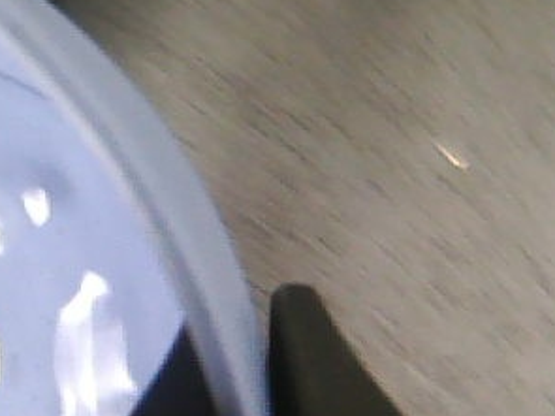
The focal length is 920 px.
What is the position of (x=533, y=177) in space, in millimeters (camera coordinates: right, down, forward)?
(72, -9, 263)

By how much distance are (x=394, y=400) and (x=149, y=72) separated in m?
0.121

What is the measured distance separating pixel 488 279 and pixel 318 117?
67mm

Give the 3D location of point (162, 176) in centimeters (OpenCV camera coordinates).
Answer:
(-1.4, -0.4, 11.6)

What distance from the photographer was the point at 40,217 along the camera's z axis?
14.3 cm

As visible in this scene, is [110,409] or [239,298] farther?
[110,409]

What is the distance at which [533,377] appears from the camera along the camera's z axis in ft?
0.859

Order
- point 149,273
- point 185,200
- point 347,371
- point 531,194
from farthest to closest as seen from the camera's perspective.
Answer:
point 531,194 > point 149,273 > point 185,200 > point 347,371

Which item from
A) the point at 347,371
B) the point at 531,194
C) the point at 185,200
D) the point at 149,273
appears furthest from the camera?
the point at 531,194

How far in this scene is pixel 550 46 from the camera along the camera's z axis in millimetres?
263

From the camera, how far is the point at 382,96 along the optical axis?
27.1cm

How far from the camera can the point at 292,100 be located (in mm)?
275

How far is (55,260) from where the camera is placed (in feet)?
0.474

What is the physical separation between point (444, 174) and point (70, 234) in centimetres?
14.8

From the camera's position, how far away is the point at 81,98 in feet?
0.387

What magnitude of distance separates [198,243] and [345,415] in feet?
0.112

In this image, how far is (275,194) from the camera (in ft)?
0.904

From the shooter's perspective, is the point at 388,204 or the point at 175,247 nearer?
the point at 175,247

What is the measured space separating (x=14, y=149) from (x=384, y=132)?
0.150 metres

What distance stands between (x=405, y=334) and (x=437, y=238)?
0.094 ft

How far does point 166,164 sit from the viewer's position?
117 millimetres

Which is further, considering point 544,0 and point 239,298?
point 544,0

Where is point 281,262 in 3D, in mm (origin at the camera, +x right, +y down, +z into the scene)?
(1, 16, 274)
